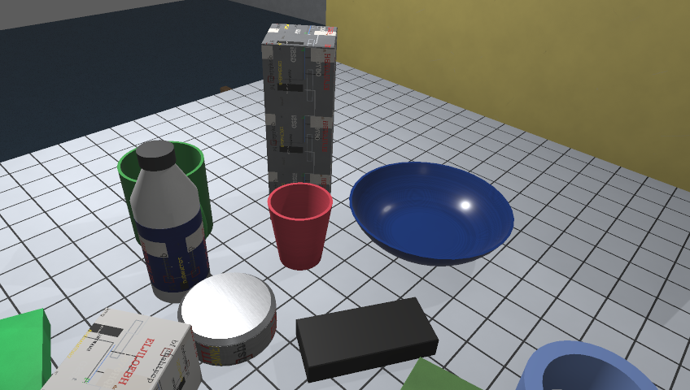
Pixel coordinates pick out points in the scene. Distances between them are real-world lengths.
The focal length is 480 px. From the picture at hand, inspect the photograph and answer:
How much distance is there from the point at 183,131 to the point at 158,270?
36.1 cm

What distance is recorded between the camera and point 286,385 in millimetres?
401

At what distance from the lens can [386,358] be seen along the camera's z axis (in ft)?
1.359

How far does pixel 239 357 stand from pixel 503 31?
2.087 ft

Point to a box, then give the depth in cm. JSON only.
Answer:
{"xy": [299, 103], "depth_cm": 49.2}

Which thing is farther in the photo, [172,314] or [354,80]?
[354,80]

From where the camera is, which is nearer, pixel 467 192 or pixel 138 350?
pixel 138 350

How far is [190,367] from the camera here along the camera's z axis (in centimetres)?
37.2

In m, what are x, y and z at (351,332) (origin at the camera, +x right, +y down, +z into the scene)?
(0.005, 0.121, 0.421)

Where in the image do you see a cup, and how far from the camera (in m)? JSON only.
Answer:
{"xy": [299, 233], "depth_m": 0.473}

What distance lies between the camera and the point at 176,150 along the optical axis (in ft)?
1.792

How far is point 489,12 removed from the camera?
0.770 meters

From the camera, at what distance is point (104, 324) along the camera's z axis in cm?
35.6

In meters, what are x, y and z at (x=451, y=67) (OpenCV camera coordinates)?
(0.189, -0.228, 0.857)

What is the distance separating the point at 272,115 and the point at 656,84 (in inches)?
20.65

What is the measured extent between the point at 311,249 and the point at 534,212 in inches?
12.12

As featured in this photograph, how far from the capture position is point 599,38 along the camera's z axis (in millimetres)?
678

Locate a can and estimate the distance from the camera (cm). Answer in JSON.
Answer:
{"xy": [229, 318], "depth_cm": 41.1}

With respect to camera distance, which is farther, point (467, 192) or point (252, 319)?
point (467, 192)

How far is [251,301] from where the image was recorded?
0.428 meters
